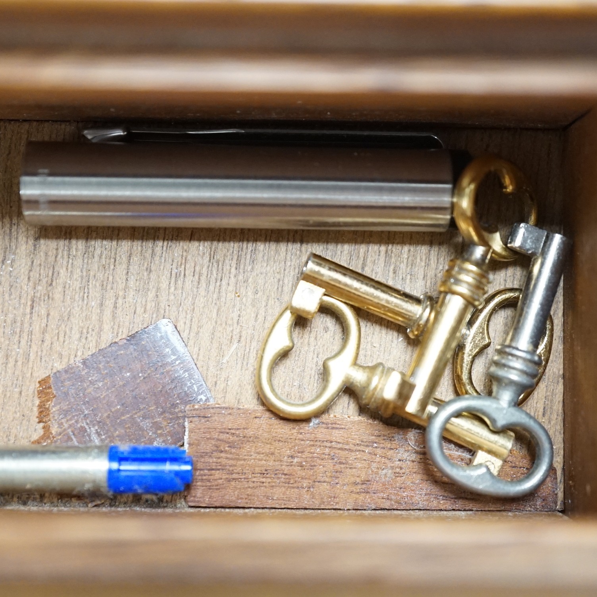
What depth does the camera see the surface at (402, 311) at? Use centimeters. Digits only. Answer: 16.8
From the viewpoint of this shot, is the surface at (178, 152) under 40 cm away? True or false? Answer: true
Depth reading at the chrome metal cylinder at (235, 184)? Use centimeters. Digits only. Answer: 16.4
